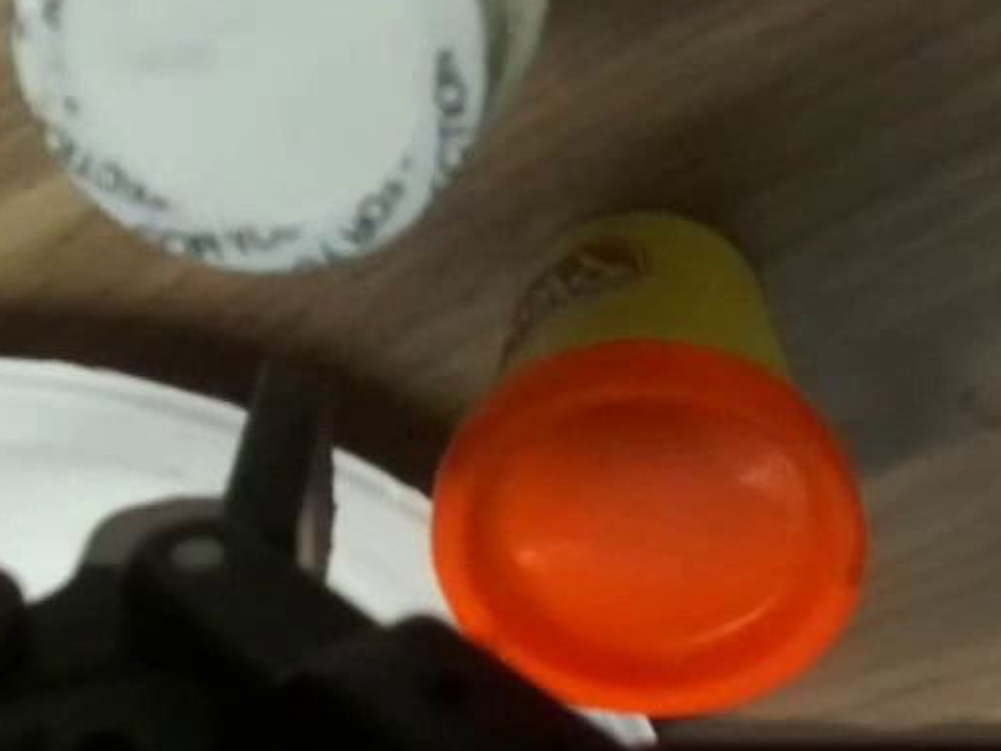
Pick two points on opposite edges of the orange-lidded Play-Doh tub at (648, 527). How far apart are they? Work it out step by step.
Physical size ~ 4.9 cm
Edge pixels: (439, 581), (802, 395)
Apparent size = sqrt((802 - 439)**2 + (581 - 395)**2) = 408 px
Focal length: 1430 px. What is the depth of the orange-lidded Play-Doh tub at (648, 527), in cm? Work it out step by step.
Depth = focal length * physical size / apparent size = 1430 * 4.9 / 408 = 17.2 cm
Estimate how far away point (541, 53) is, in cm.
20.1
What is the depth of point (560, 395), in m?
0.16
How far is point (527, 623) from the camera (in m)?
0.18
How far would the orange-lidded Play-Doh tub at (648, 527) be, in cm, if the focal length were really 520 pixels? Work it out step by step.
Depth = focal length * physical size / apparent size = 520 * 4.9 / 408 = 6.2 cm
